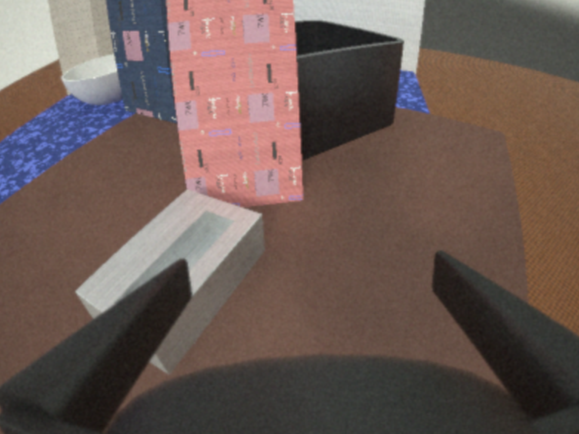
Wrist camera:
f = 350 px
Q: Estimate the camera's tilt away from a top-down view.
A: Approximately 49°.
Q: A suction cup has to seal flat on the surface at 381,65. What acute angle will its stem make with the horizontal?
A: Approximately 0°.
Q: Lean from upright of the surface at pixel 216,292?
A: Approximately 0°.
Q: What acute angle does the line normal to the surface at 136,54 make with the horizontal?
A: Approximately 0°.
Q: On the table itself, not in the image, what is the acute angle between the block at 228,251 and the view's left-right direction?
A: Approximately 63°.
